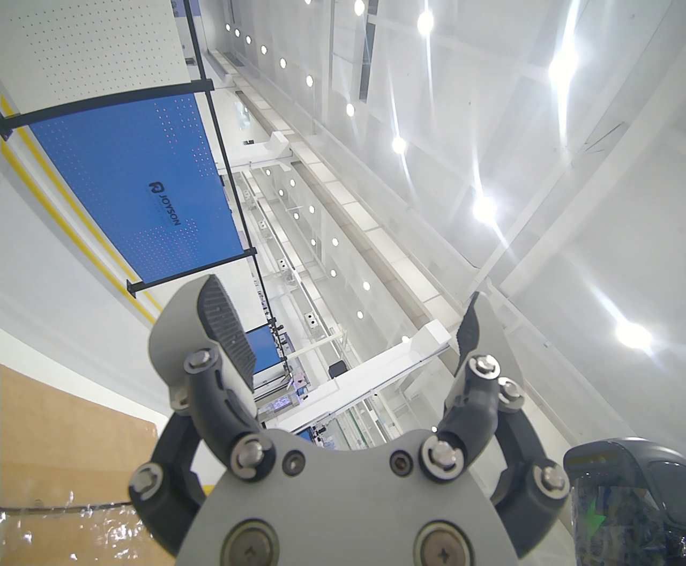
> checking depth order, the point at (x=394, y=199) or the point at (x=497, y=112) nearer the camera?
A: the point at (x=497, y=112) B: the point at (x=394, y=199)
A
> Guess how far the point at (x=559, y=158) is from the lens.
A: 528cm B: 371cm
B
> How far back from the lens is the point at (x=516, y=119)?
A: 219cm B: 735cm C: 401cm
C
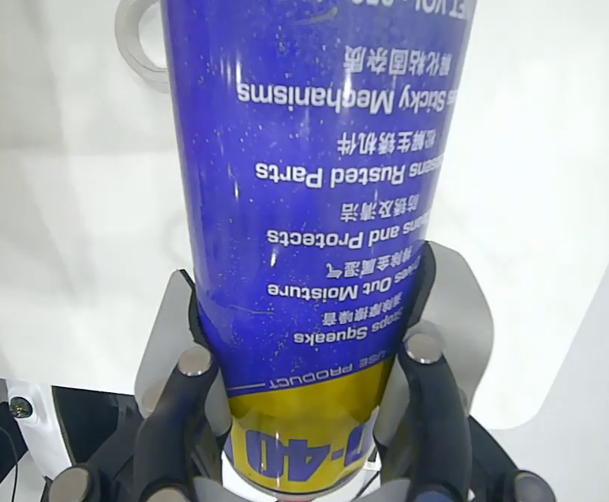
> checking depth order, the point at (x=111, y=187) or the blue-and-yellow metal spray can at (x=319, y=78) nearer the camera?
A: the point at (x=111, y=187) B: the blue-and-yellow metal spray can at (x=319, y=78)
B
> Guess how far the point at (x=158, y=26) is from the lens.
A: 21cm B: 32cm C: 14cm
A
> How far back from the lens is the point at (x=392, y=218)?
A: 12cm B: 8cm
B
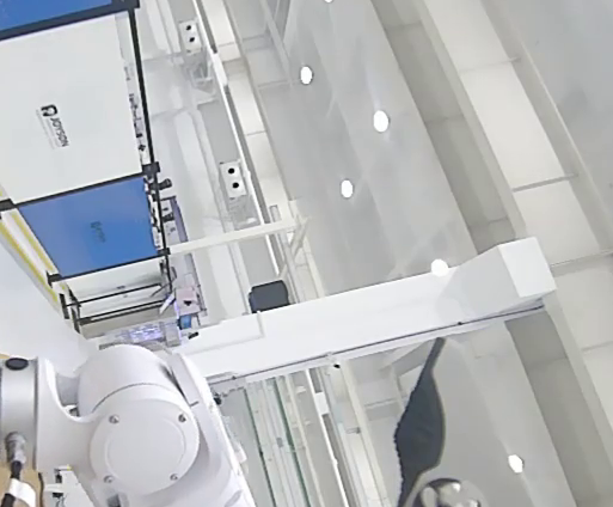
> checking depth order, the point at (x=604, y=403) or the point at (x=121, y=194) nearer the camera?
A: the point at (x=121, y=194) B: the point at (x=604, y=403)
A
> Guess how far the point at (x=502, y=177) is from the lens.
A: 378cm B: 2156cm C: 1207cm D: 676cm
D
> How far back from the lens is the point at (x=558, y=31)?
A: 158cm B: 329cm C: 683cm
C
